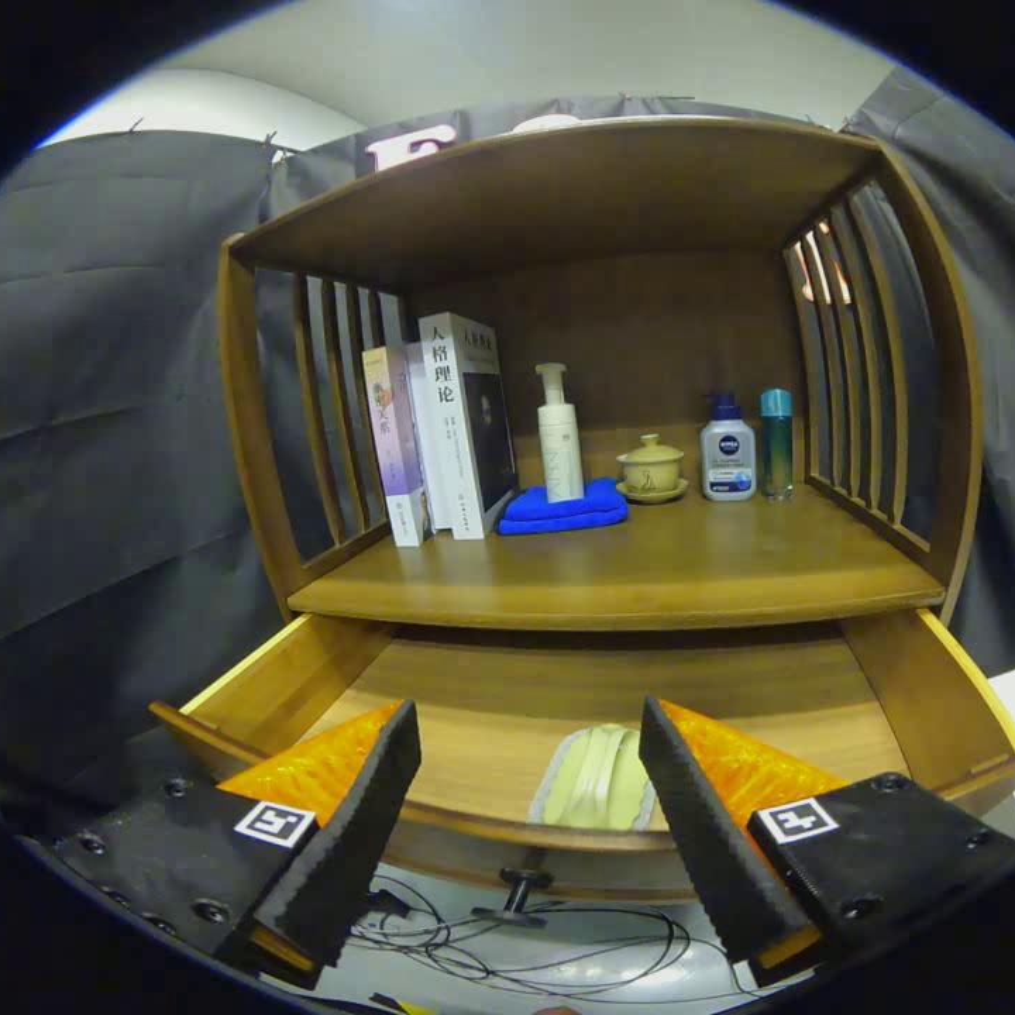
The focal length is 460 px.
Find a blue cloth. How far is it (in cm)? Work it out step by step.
Pixel: (598, 509)
Endpoints: (503, 515), (623, 499)
Size in the image = sqrt((623 - 503)^2 + (515 - 499)^2) = 121 px
Real size ≈ 12.5 cm
Depth = focal length * real size / size in the image = 460 * 12.5 / 121 = 47.5 cm
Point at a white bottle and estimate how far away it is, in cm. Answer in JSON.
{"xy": [560, 446], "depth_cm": 50.9}
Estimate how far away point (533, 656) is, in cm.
43.4
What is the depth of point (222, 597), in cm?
77.6
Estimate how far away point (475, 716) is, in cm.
35.0
